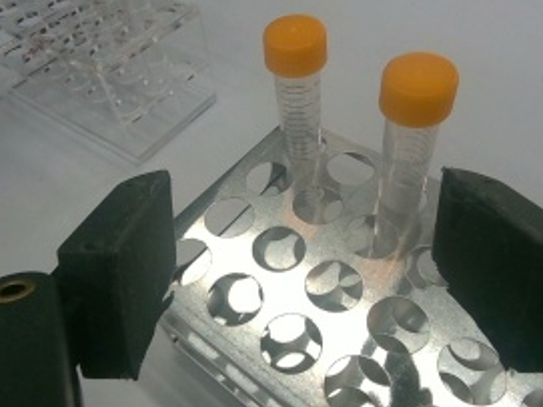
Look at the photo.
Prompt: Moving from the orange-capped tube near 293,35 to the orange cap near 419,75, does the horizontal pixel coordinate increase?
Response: Yes.

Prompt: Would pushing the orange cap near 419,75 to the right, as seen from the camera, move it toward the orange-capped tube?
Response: No.

